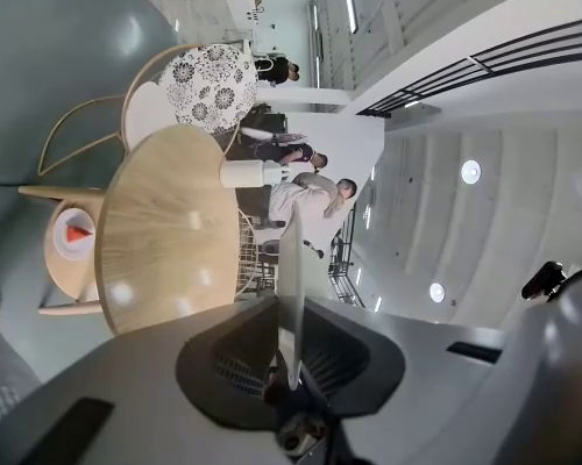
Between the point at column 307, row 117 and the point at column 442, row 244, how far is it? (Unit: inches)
Straight line: 186.4in.
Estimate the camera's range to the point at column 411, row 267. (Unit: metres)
Depth: 4.873m.
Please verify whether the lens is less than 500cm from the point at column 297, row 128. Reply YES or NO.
YES.
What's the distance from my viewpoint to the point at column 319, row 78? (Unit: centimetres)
Around 411.6cm.
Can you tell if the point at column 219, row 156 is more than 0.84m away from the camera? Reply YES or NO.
NO.
